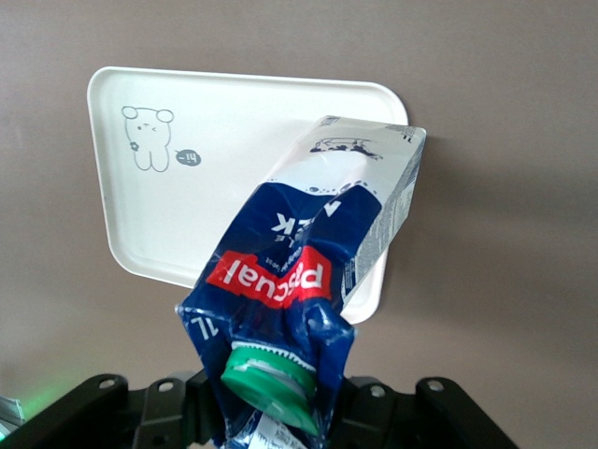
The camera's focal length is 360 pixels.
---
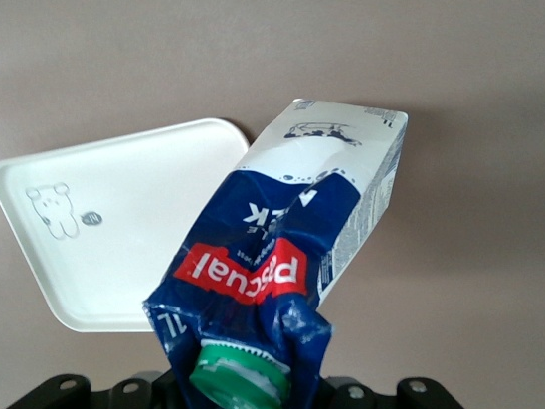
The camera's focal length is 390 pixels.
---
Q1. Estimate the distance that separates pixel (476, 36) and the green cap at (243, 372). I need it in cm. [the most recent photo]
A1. 28.4

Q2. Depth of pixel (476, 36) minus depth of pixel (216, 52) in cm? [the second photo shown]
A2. -5.2

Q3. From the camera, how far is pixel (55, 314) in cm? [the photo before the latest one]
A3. 50.7

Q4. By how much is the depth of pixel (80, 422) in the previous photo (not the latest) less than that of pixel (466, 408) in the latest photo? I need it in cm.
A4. 28.9

